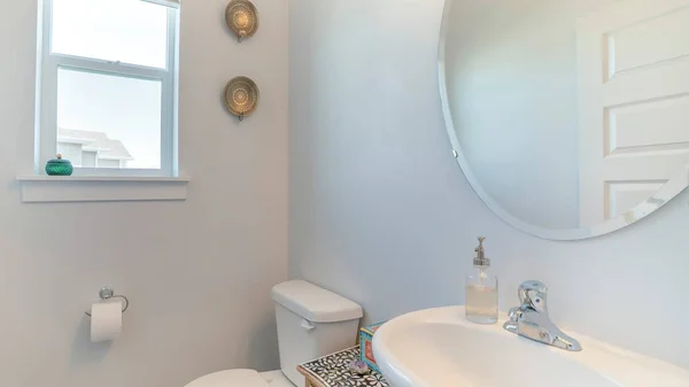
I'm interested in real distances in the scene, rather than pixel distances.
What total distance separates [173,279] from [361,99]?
1137 millimetres

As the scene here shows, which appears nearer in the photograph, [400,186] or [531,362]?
[531,362]

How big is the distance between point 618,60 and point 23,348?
6.71ft

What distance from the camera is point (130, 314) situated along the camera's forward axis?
1.68 m

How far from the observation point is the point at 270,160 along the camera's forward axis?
2.01m

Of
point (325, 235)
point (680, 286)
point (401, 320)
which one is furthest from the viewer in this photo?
point (325, 235)

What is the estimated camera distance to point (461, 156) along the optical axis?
1.04 m

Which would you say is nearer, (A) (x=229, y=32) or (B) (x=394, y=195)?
(B) (x=394, y=195)

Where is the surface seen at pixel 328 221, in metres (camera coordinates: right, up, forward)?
(-0.06, -0.12, 1.67)

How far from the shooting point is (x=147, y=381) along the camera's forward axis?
1718 millimetres

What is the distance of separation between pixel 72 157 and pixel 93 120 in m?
0.18

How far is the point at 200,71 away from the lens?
1.82 metres

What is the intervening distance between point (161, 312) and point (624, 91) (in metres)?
1.81

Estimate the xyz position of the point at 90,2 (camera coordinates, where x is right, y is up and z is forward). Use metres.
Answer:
(-1.08, 0.81, 1.69)

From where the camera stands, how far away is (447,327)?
870mm

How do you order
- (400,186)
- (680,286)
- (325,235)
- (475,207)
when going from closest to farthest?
1. (680,286)
2. (475,207)
3. (400,186)
4. (325,235)

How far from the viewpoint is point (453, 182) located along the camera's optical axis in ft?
3.55

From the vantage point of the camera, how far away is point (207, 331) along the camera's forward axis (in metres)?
1.85

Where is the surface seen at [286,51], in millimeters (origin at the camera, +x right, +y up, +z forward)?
(-299, 733, 2053)

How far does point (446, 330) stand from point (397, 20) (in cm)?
96

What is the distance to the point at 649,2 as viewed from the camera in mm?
688

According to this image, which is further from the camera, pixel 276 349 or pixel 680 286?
pixel 276 349

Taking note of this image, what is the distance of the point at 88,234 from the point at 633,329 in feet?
5.87
